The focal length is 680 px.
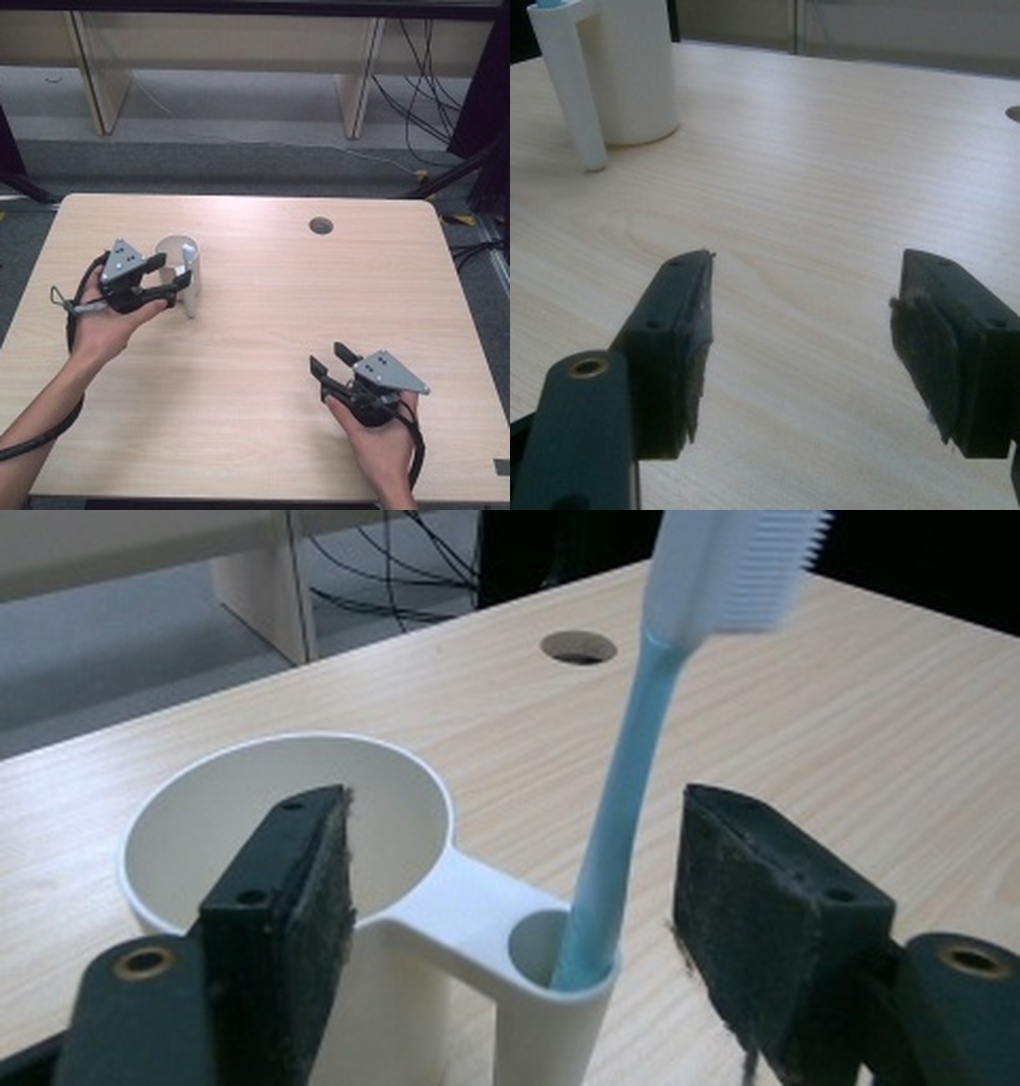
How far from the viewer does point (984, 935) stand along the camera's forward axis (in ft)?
0.883

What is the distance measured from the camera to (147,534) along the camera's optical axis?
4.379 ft

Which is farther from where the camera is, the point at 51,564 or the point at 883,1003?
the point at 51,564

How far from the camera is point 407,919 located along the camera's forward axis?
0.418 feet

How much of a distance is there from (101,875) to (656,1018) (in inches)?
8.58

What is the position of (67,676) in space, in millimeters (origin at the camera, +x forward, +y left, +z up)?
(1638, 1132, 310)

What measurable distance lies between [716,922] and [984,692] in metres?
0.429

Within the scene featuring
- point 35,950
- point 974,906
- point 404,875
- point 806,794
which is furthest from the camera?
point 806,794

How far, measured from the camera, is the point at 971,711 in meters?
0.407

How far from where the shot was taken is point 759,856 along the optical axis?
0.083m

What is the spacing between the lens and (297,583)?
160.4 cm

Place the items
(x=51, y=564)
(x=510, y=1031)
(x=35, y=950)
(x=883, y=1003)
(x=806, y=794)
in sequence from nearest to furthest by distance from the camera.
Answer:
(x=883, y=1003), (x=510, y=1031), (x=35, y=950), (x=806, y=794), (x=51, y=564)

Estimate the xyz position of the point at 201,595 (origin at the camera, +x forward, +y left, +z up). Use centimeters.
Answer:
(208.1, 98.8, 64.7)

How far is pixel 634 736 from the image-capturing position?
8.8 centimetres

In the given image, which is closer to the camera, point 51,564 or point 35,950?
point 35,950

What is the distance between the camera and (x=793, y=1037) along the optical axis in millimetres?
77

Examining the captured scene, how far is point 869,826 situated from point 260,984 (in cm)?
31.0

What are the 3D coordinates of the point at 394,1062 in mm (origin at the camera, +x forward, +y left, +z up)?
(164, 28, -65)

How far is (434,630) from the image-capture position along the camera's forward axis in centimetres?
45.8

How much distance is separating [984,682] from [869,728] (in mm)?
113

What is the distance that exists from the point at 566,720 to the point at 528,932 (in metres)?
0.257

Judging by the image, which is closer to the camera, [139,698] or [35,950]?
[35,950]

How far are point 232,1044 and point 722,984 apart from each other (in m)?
0.062
